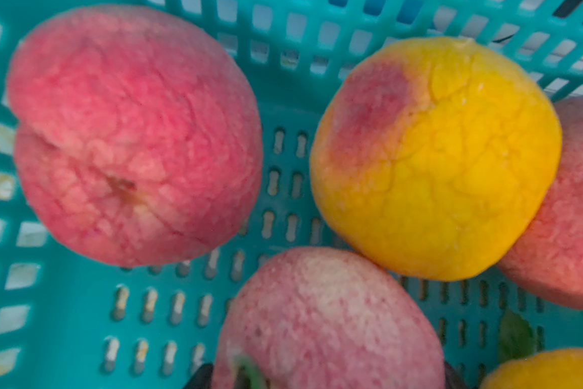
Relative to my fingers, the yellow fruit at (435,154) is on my right.
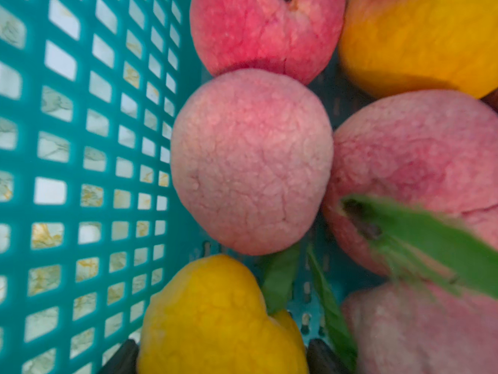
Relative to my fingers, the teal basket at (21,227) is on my left.
